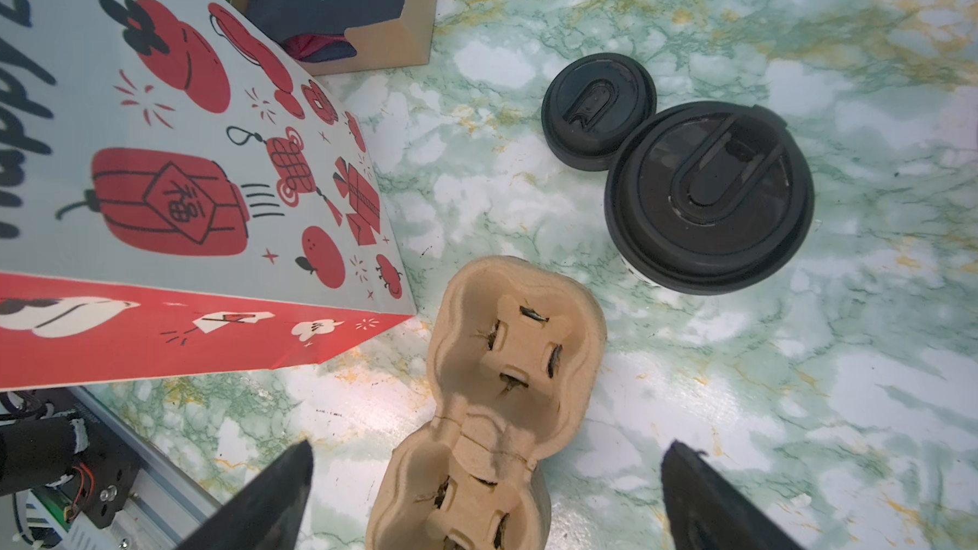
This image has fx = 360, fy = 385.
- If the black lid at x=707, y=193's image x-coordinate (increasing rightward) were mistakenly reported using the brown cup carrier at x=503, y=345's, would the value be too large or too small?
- Too small
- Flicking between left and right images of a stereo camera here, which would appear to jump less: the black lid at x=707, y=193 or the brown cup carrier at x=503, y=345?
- The brown cup carrier
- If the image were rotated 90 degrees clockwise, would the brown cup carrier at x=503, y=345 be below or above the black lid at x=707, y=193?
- Above
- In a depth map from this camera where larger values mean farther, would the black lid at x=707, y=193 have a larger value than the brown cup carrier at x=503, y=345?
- No
